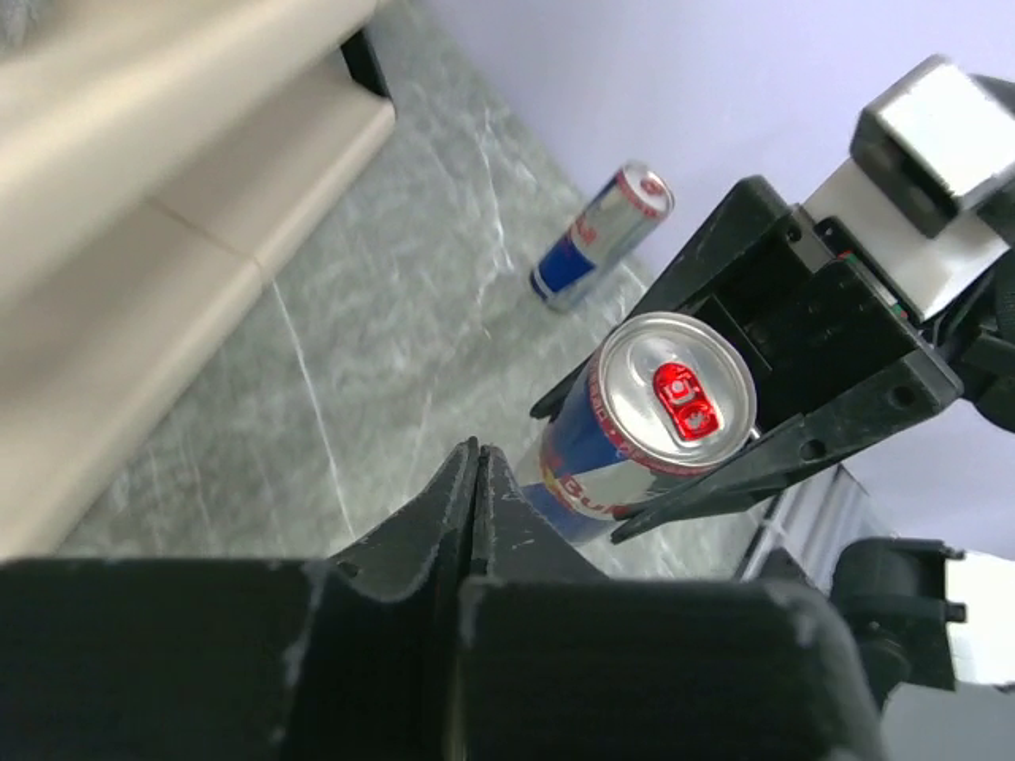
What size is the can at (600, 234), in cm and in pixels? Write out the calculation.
True span ~ 13.7 cm
Edge pixels: (540, 295), (659, 176)
Apparent span = sqrt((659 - 540)**2 + (295 - 176)**2) = 168 px
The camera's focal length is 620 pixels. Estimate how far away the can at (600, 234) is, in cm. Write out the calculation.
Distance = focal length * true span / apparent span = 620 * 13.7 / 168 = 50.6 cm
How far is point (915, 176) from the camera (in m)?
0.184
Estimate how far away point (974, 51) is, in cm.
47.2
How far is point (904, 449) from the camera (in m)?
0.640
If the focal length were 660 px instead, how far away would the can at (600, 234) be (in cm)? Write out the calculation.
Distance = focal length * true span / apparent span = 660 * 13.7 / 168 = 53.8 cm
